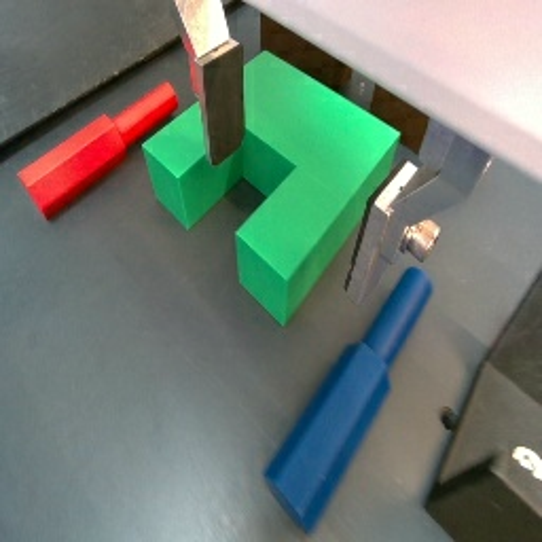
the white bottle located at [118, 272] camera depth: Not visible
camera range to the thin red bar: 0.19 m
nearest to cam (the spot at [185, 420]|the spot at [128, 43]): The spot at [185, 420]
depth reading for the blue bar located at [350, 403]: 0.12 m
